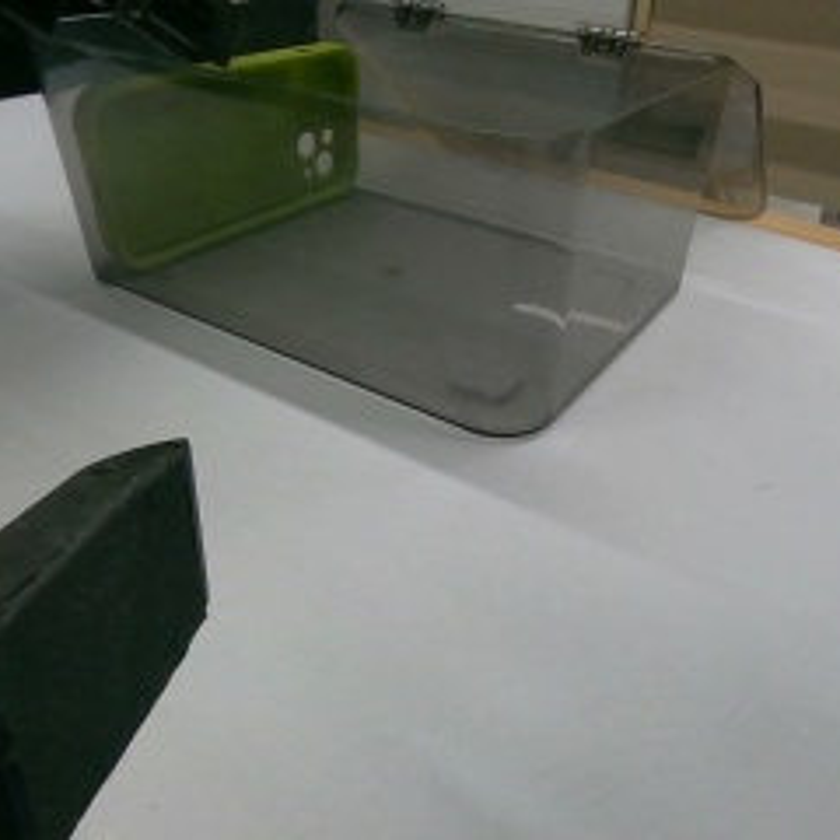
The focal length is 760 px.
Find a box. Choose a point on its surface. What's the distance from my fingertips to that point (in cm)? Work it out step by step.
Where the fingertips would meet: pixel (545, 463), depth ≈ 11.2 cm
Box: pixel (407, 194), depth ≈ 21.9 cm
Forward = object depth - fingertip depth = 21.9 - 11.2 = 10.7 cm
Right of the fingertips ≈ -3.1 cm
Down from the fingertips ≈ -7.1 cm
Total distance = √(forward² + right² + down²) = √(10.7² + (-3.1)² + (-7.1)²) = 13.2 cm
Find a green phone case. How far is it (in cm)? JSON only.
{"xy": [215, 148], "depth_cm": 24.9}
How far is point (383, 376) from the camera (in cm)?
26.1
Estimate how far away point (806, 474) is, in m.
0.245
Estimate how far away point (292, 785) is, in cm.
15.3
